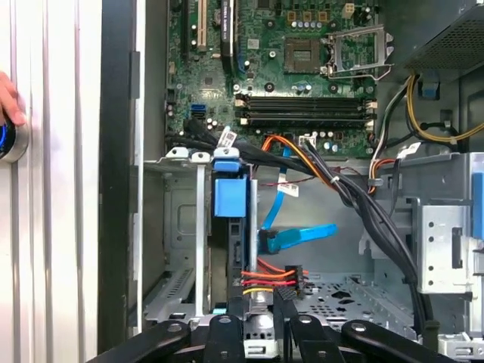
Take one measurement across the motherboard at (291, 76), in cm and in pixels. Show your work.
Physical size ~ 24.1 cm
Edge pixels: (168, 73), (374, 79)
Size in the image = sqrt((374 - 168)**2 + (79 - 73)**2) = 206 px
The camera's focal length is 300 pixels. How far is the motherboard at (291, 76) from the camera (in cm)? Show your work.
Depth = focal length * physical size / size in the image = 300 * 24.1 / 206 = 35.1 cm
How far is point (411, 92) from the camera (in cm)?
33.1
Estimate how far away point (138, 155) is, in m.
0.199
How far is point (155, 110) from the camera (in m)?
0.306
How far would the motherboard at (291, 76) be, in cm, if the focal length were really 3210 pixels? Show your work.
Depth = focal length * physical size / size in the image = 3210 * 24.1 / 206 = 375.5 cm
